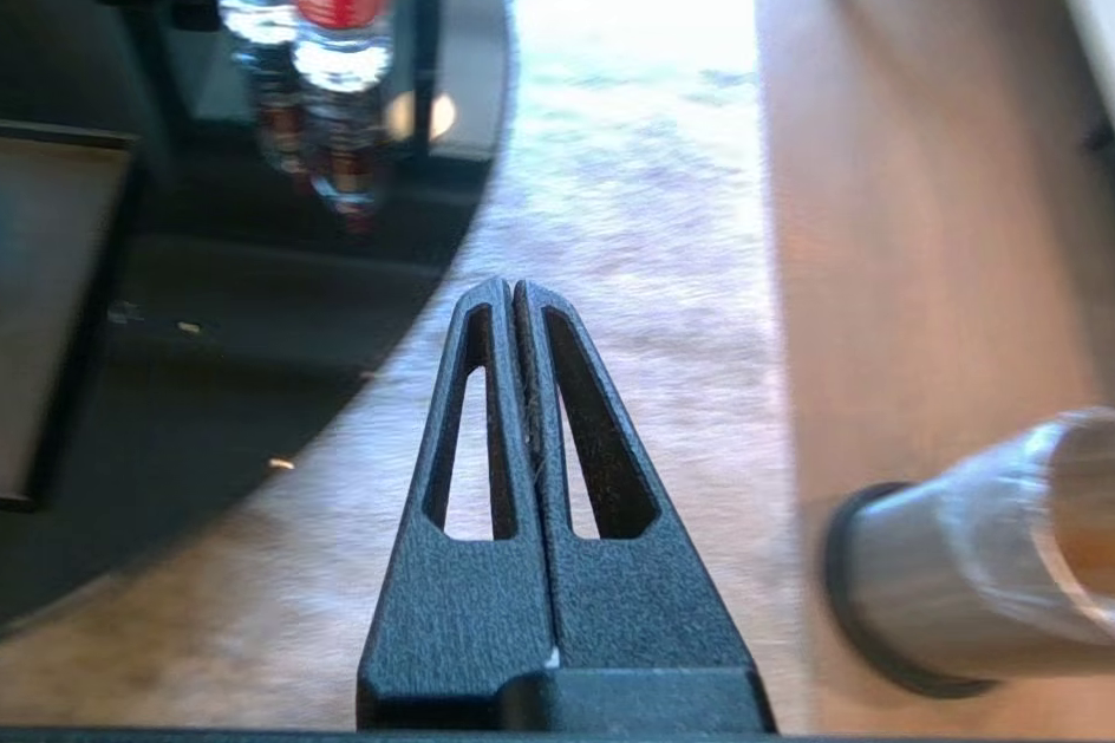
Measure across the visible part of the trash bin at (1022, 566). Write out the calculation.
True span ≈ 17.0 cm
Endpoints: (1005, 442), (1034, 653)
Span in the image = sqrt((1034 - 1005)^2 + (653 - 442)^2) = 213 px
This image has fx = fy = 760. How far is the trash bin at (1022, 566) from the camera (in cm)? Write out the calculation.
Depth = focal length * true span / span in the image = 760 * 17.0 / 213 = 60.7 cm
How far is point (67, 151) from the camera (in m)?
0.501
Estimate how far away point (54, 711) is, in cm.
74.4
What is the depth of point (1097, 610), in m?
0.548
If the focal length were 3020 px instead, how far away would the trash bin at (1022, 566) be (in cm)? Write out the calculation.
Depth = focal length * true span / span in the image = 3020 * 17.0 / 213 = 241.0 cm
